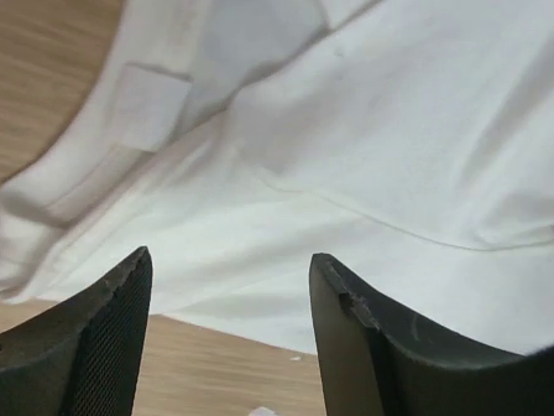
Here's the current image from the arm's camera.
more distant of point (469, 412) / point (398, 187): Point (398, 187)
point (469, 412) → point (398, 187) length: 201 millimeters
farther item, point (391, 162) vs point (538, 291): Point (538, 291)
